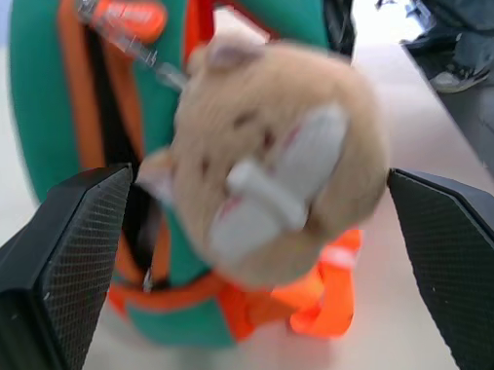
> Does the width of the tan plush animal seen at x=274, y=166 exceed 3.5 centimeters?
Yes
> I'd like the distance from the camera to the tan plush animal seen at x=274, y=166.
Roughly 0.102 meters
